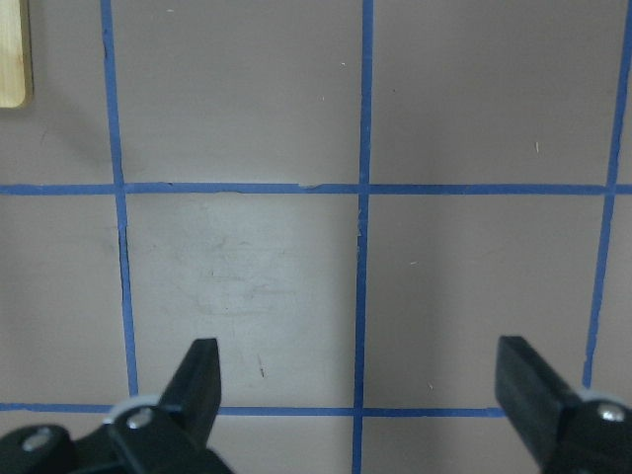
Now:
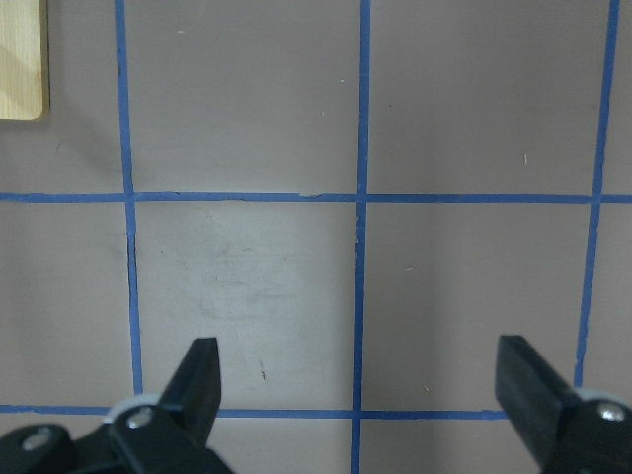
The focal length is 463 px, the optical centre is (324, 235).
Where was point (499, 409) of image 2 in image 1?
[501, 408]
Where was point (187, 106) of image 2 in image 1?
[178, 91]
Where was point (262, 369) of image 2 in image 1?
[260, 367]
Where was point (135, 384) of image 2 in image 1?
[130, 382]
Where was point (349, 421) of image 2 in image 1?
[350, 418]
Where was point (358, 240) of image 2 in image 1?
[360, 233]
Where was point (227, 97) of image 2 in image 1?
[221, 82]
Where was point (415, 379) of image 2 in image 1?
[418, 376]
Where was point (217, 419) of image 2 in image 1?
[217, 418]
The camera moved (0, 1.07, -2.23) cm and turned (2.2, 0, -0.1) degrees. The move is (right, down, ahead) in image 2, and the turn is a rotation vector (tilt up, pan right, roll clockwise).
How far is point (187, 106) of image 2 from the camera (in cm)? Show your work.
Match in image 1: (178, 91)
Lens distortion: small
With the camera's turn undone = (178, 91) rotated by (-2.2, 0, 0.1) degrees = (180, 110)
Shift in x = 180 - 187 = -7 px, too small to triangulate
Depth ≈ 46.4 cm
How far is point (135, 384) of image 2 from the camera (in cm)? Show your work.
Match in image 1: (130, 382)
Lens distortion: small
With the camera's turn undone = (130, 382) rotated by (-2.2, 0, 0.1) degrees = (127, 401)
Shift in y = 401 - 384 = 17 px
Pixels from centre = 401 - 235 = 166 px
Depth = (focal length · move down - pixels from centre · move ahead) / shift = (463 · 1.07 - 166 · (-2.23)) / 17 = (495.41 - (-370.18)) / 17 = 865.59 / 17 = 50.9 cm
